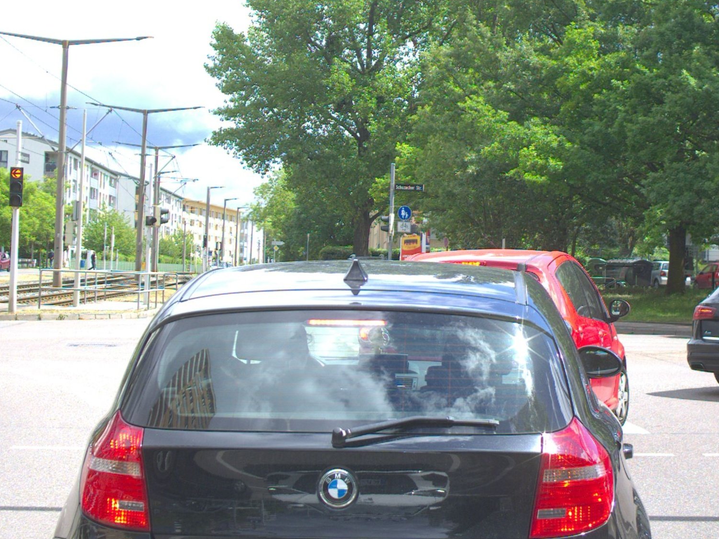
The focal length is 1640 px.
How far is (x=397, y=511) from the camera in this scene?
13.5 ft

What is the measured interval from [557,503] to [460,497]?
0.29 meters

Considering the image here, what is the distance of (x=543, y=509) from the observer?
4.16 m

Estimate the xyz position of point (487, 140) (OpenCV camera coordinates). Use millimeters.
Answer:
(3969, -3964, 50562)

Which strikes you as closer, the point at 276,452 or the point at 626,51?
the point at 276,452

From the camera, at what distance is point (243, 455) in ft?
14.0

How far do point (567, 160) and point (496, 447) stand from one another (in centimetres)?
3957

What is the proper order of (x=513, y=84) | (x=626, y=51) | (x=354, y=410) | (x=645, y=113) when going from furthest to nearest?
(x=513, y=84) > (x=626, y=51) > (x=645, y=113) > (x=354, y=410)

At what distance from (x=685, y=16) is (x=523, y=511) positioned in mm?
35809

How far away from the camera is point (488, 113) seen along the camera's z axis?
4478cm

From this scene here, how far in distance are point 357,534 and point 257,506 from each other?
27 centimetres

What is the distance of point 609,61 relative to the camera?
4605 cm

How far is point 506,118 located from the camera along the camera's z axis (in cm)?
4471

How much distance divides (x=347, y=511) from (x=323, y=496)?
0.11 m

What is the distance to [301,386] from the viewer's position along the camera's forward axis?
5.76 m

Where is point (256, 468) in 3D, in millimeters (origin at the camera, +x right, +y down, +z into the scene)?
(-272, 521, 4321)

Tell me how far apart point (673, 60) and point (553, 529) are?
41.5 meters

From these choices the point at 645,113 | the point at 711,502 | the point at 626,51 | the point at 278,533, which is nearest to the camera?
the point at 278,533

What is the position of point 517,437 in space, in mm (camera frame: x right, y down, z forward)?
(405, 431, 4222)

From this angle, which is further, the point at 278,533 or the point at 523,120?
the point at 523,120

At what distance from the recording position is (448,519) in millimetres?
4128

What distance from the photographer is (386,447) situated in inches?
162

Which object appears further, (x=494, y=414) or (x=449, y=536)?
(x=494, y=414)
